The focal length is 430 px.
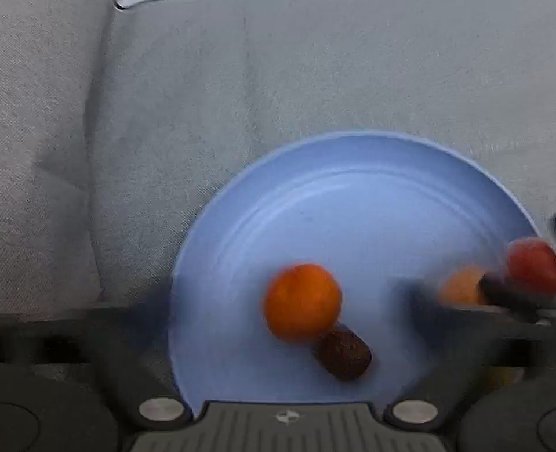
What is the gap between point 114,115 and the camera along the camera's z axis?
0.284 m

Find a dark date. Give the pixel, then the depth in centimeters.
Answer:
[343, 352], 19.0 centimeters

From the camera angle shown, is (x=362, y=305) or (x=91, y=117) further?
(x=91, y=117)

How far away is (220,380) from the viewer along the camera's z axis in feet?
0.645

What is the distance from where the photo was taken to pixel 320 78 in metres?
0.286

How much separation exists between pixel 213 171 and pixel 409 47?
0.173m

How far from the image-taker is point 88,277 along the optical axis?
0.709 ft

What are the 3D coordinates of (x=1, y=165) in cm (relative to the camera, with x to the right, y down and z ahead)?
(-11.4, -2.2, 15.0)

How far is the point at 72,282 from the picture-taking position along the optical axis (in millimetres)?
192

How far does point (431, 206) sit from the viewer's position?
0.227 metres

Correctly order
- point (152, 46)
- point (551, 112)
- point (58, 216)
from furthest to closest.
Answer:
point (152, 46) > point (551, 112) > point (58, 216)

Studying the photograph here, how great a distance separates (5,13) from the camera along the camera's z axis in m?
0.173

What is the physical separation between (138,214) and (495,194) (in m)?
0.205

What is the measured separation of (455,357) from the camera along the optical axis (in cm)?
7.7

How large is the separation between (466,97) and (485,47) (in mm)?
60

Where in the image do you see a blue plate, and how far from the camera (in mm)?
(349, 192), 235 mm

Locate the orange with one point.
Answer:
[302, 302]

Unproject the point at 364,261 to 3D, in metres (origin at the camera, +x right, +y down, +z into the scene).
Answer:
(0.045, 0.019, 0.222)

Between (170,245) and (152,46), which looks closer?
(170,245)

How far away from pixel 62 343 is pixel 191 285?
127 millimetres
